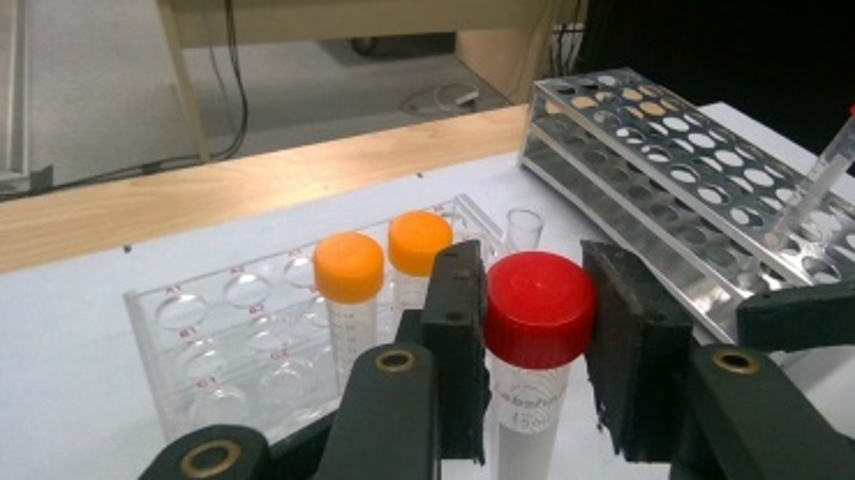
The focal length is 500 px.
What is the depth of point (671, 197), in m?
0.316
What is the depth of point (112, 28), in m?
2.092
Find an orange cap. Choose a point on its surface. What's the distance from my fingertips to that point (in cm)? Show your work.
Where the fingertips would meet: at (524, 286), depth ≈ 11.2 cm
Orange cap: at (350, 259), depth ≈ 14.6 cm
Forward = object depth - fingertip depth = 14.6 - 11.2 = 3.4 cm
Right of the fingertips ≈ -4.8 cm
Down from the fingertips ≈ -0.7 cm
Total distance = √(forward² + right² + down²) = √(3.4² + (-4.8)² + (-0.7)²) = 5.9 cm
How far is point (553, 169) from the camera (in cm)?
38.8
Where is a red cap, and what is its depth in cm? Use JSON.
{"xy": [539, 287], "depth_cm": 10.2}
